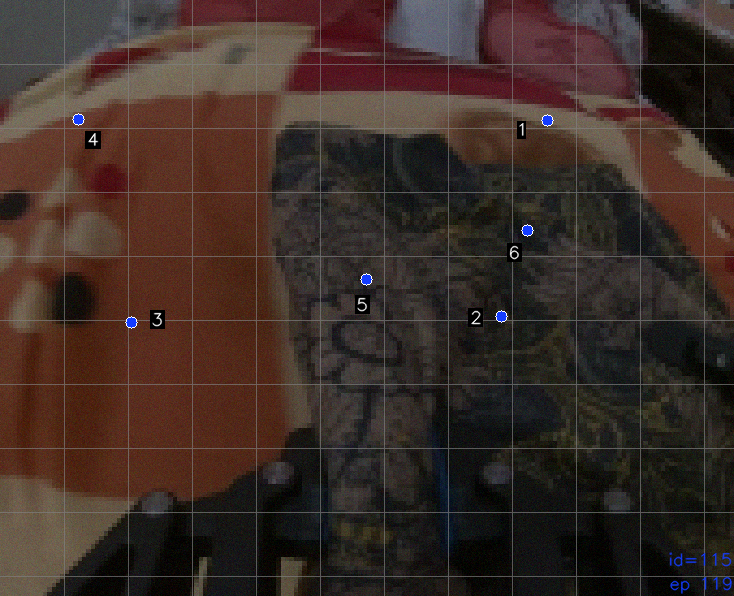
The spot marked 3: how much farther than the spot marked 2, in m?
0.023 meters

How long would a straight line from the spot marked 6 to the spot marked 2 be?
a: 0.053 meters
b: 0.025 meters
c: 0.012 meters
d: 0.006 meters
a

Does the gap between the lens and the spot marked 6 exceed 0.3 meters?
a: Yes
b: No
b

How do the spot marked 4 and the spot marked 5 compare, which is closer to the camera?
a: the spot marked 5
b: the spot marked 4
a

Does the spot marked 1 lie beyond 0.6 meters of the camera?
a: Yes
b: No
b

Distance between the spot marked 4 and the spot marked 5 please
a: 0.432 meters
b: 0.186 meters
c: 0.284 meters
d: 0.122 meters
c

